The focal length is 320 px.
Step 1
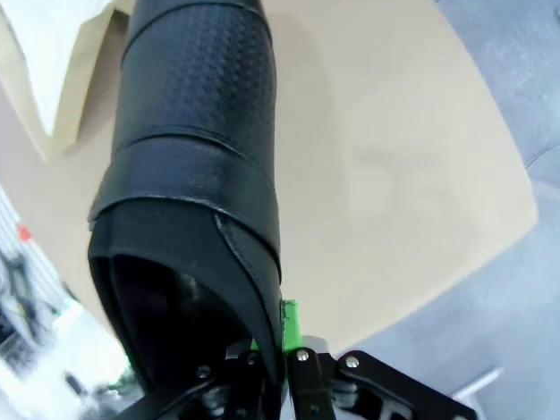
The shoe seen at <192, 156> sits nine centimetres from the camera.
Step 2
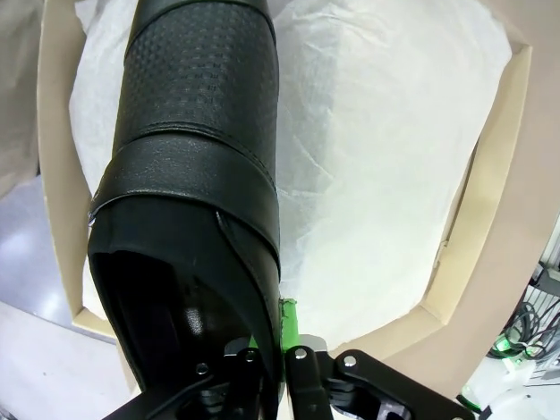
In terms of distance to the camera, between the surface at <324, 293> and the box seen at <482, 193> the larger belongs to the box seen at <482, 193>.
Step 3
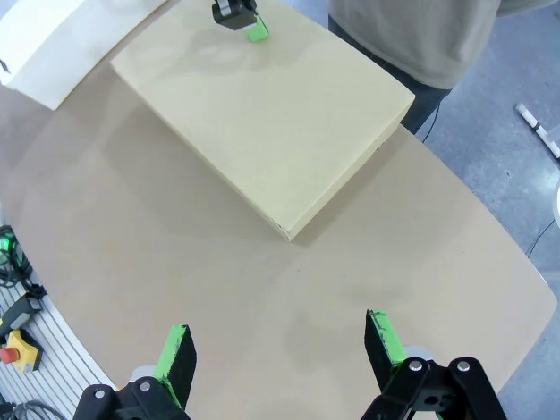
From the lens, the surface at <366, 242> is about forty-three centimetres away.
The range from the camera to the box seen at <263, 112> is thirty-four centimetres.
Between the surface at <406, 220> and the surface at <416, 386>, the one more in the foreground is the surface at <416, 386>.
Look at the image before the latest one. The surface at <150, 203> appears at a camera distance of eight centimetres.
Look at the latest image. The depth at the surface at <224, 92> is thirty-five centimetres.
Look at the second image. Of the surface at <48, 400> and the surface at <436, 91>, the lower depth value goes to the surface at <436, 91>.
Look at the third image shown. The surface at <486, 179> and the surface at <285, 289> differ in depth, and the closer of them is the surface at <285, 289>.
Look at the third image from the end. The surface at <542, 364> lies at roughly one hundred thirty-five centimetres from the camera.
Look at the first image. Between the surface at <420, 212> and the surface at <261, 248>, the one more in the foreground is the surface at <261, 248>.
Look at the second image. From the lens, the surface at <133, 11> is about eighteen centimetres away.
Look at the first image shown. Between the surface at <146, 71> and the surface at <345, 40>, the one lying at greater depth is the surface at <345, 40>.
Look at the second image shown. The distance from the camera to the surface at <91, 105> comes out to twenty-one centimetres.
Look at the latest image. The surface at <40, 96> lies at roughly forty-six centimetres from the camera.
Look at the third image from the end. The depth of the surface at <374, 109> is thirty centimetres.
